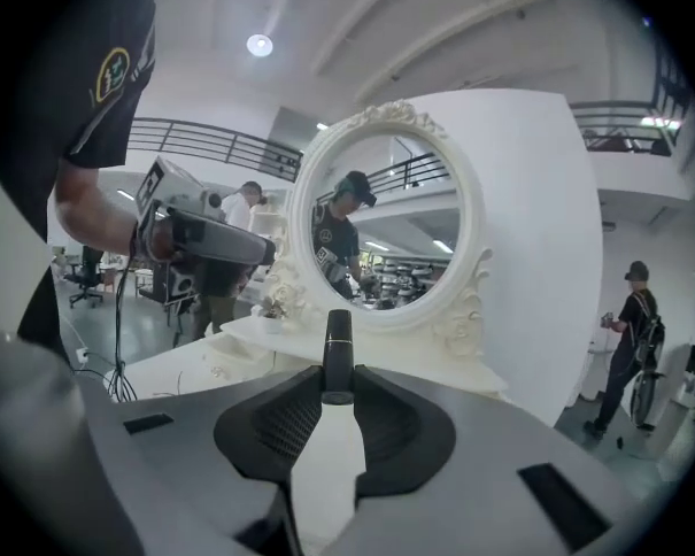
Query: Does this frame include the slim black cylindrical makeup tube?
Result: Yes
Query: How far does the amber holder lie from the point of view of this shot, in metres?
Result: Not in the image
